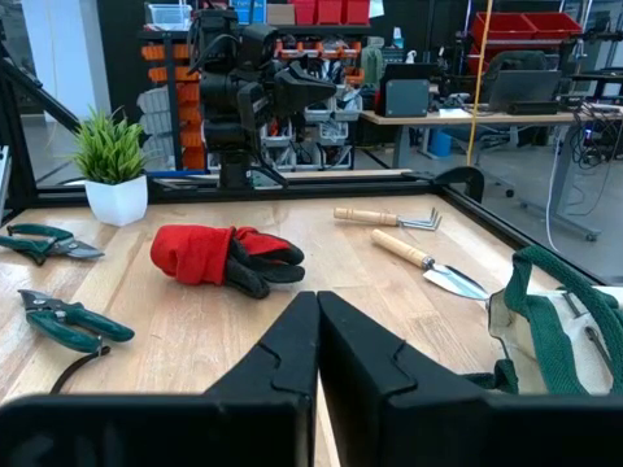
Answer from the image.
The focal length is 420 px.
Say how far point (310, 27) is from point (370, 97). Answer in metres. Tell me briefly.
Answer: The actual distance between point (310, 27) and point (370, 97) is close to 0.50m.
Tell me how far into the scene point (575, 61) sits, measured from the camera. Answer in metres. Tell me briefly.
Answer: From the lens, point (575, 61) is about 2.98m away.
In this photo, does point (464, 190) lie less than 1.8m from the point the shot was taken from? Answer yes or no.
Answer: Yes
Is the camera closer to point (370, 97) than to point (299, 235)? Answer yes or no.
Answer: No
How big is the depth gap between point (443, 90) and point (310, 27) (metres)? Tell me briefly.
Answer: Compared with point (310, 27), point (443, 90) is farther from the lens by 0.66m.
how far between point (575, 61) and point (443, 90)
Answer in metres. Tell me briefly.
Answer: The distance from point (575, 61) to point (443, 90) is 0.99m.
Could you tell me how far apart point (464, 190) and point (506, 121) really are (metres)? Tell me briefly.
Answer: From point (464, 190) to point (506, 121) it is 1.77m.
